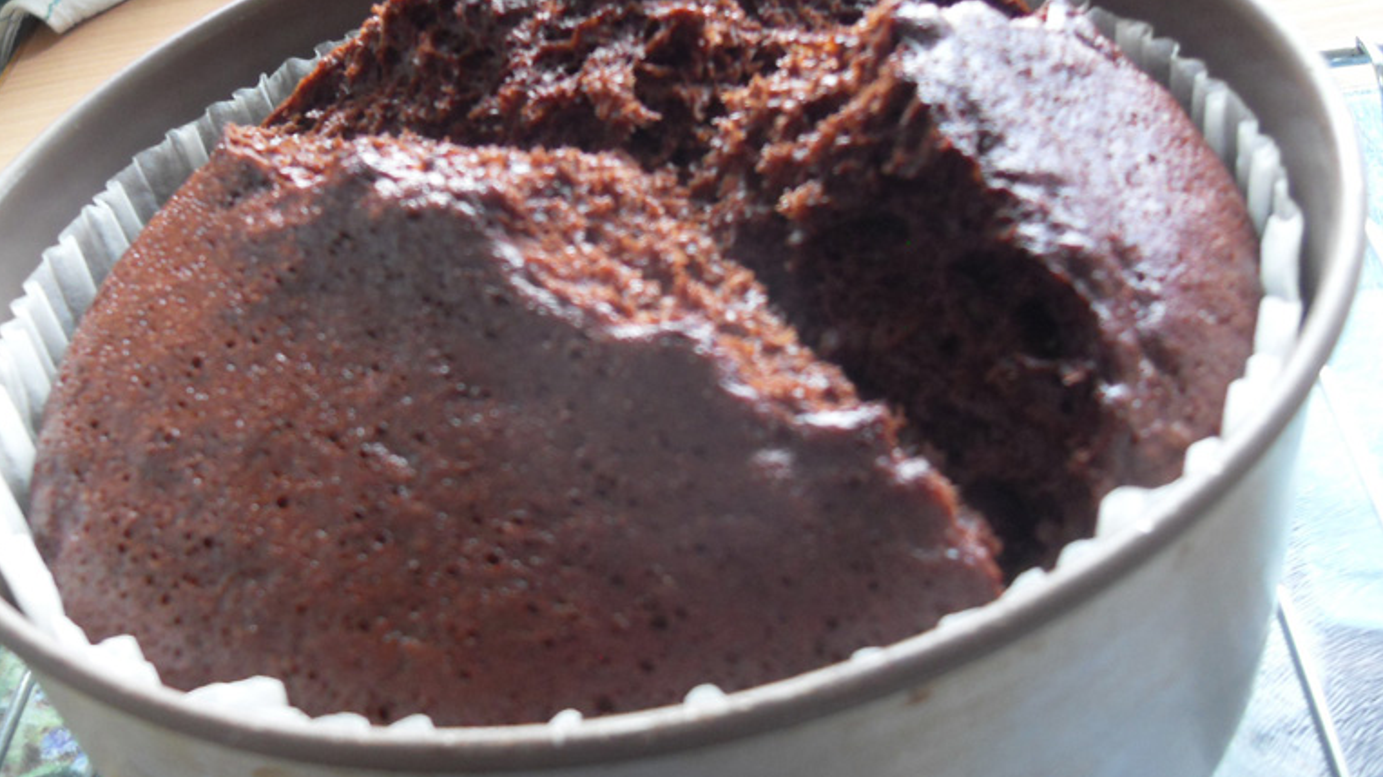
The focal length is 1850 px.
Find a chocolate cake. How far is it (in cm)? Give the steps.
Position in the image: (642, 326)
Endpoints: (31, 493), (1224, 180)
Size in the image = √((1224 − 31)² + (493 − 180)²) = 1233 px
True size ≈ 18.0 cm
Depth = focal length × true size ÷ size in the image = 1850 × 18.0 ÷ 1233 = 27.0 cm
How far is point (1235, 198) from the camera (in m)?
0.291
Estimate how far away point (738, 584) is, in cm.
24.2
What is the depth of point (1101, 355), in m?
0.257
